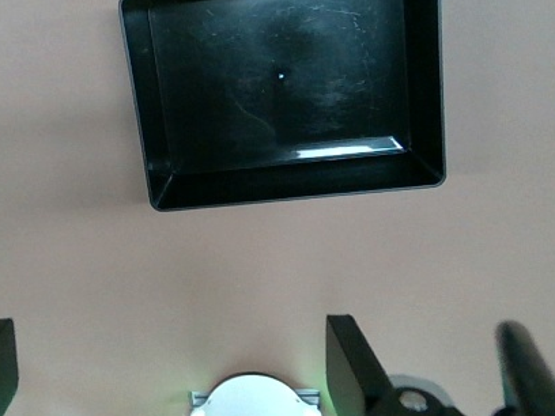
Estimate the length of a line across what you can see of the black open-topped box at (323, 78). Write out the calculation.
Physical size ≈ 33.5 cm
Opposite edges: (134, 96), (439, 68)
Apparent size = √((439 - 134)² + (96 - 68)²) = 306 px
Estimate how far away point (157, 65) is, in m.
0.66
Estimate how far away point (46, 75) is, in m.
0.67
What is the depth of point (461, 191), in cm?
65.6
